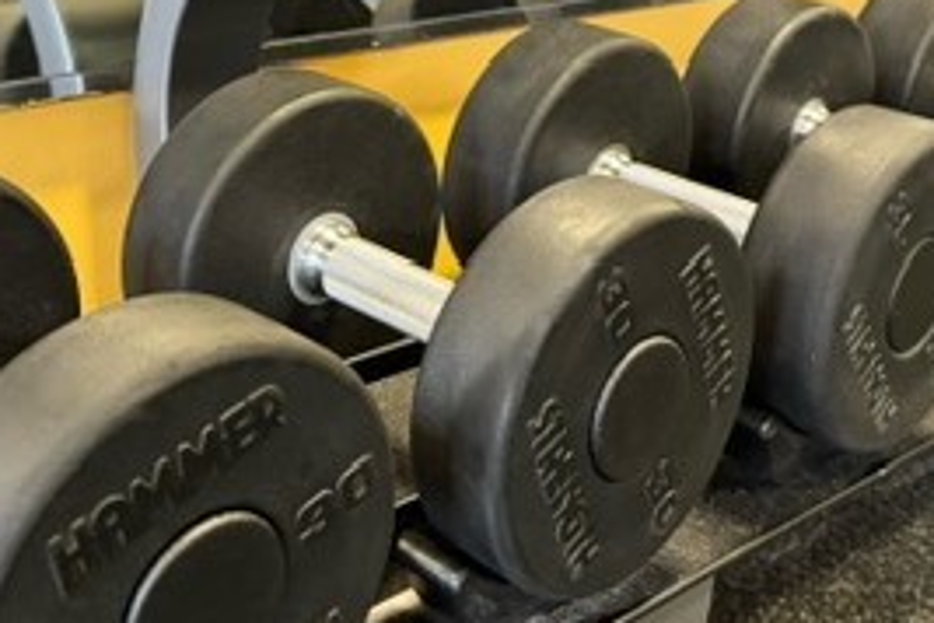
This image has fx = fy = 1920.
**Could you estimate how far the dumbbell at [508, 344] is from the camera in millimetres? Just the number.**
689

